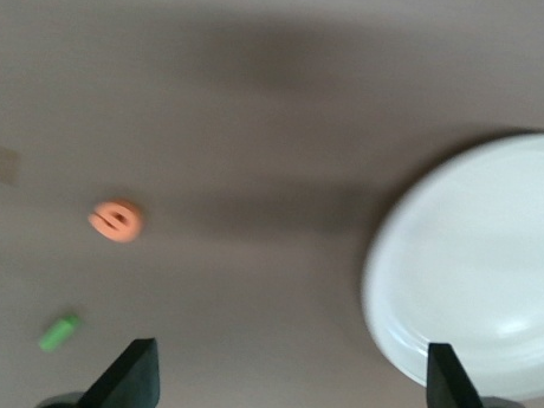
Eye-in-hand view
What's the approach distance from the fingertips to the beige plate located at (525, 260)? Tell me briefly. 14.0 cm forward.
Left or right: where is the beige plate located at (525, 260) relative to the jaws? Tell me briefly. Right, judging by the image.
